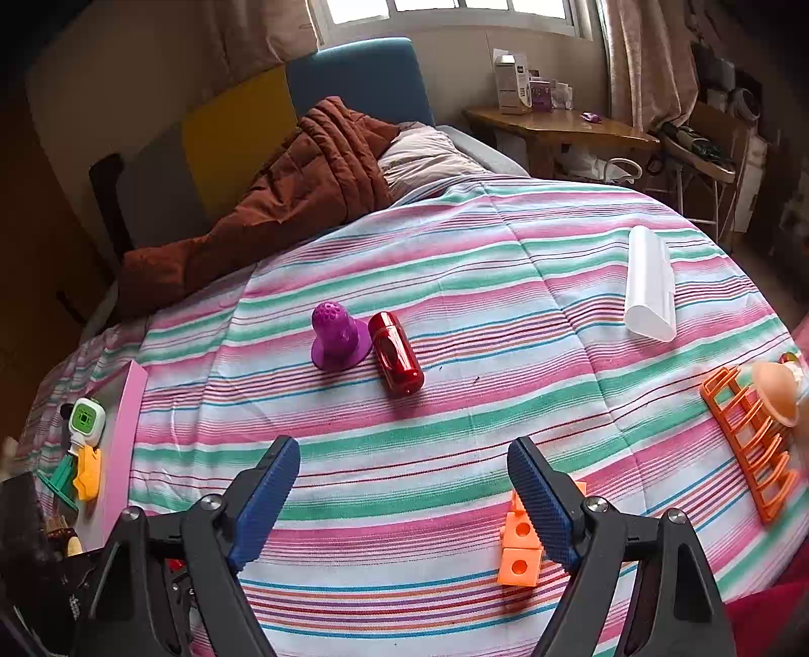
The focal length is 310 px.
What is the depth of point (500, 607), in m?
0.118
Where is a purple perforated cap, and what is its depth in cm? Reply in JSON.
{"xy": [341, 343], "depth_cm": 24.5}
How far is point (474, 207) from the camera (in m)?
0.359
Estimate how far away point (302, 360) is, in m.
0.264
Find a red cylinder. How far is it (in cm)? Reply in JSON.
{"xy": [400, 366], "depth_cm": 21.3}
